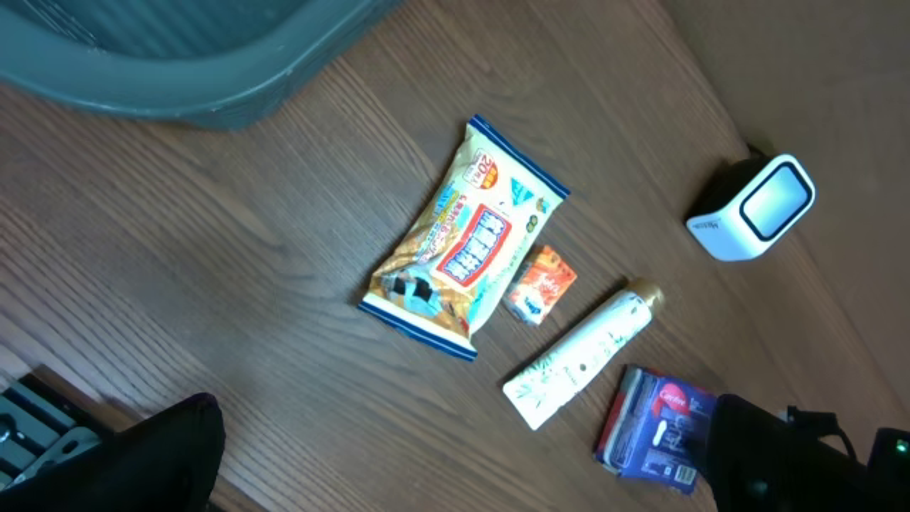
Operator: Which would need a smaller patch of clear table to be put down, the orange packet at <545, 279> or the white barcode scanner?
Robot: the orange packet
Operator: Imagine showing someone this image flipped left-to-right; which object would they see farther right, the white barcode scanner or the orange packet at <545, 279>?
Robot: the orange packet
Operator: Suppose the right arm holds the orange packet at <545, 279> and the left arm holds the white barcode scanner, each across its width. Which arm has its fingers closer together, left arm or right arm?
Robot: right arm
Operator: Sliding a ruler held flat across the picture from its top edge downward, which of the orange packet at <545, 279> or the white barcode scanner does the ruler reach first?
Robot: the white barcode scanner
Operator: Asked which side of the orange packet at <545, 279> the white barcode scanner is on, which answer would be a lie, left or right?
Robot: left
